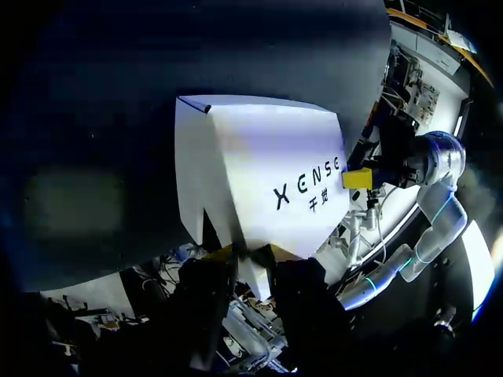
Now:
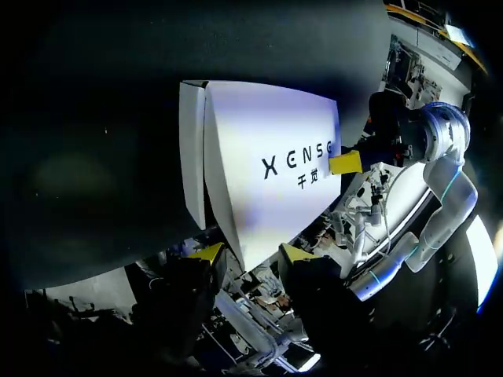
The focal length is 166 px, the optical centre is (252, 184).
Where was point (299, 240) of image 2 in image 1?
hidden
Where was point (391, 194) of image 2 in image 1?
[388, 200]
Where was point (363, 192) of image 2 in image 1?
[358, 196]
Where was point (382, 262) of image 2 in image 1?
[378, 271]
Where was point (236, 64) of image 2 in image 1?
[236, 76]
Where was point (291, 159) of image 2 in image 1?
moved
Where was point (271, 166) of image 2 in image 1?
moved
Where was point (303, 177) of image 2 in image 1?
moved
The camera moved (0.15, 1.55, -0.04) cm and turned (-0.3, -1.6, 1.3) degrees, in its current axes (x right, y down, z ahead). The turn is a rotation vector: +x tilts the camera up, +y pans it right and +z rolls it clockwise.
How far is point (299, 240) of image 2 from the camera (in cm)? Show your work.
Same point in image 1: hidden, so can't triangulate
Depth by eye ≈ 547.1 cm
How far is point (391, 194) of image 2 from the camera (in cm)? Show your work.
Same point in image 1: (388, 200)
Lens distortion: too large to triangulate
Depth by eye ≈ 336.7 cm
